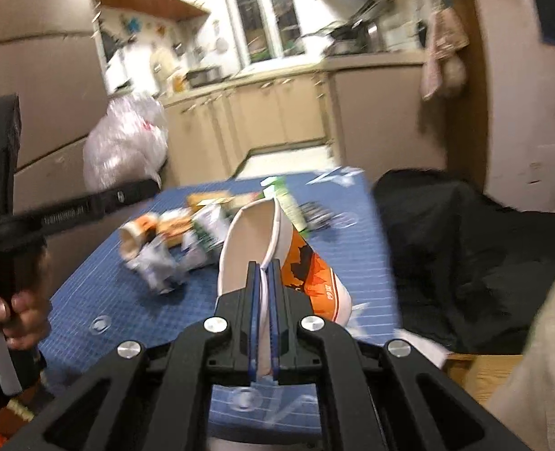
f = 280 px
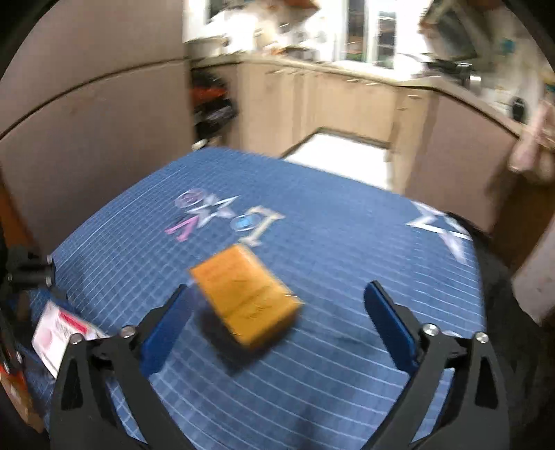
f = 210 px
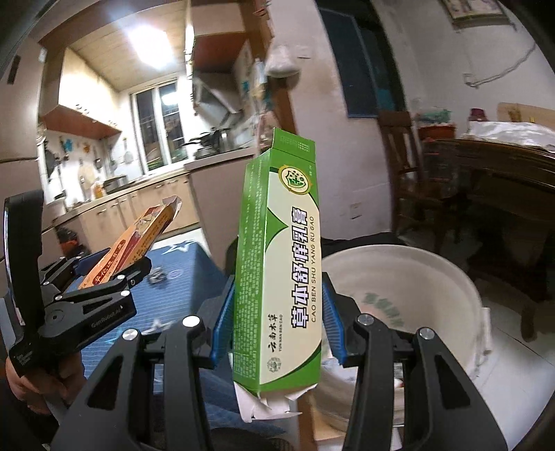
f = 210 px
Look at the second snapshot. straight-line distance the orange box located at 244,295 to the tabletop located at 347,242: 0.14 m
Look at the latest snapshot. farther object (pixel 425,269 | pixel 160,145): Pixel 160,145
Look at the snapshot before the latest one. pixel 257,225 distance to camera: 0.26 m
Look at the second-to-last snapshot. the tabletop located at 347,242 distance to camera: 0.24 m
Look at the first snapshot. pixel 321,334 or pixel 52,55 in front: Pixel 321,334
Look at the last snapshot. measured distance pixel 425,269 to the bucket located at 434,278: 0.02 m
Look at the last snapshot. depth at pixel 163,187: 2.41 m
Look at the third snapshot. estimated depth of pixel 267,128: 1.02 m
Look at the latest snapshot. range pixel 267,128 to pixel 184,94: 2.51 m
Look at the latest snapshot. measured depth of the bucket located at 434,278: 0.25 m
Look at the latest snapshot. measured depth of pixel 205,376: 0.25 m
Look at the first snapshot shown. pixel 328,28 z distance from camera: 1.46 m
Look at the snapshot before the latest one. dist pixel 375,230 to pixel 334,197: 0.08 m
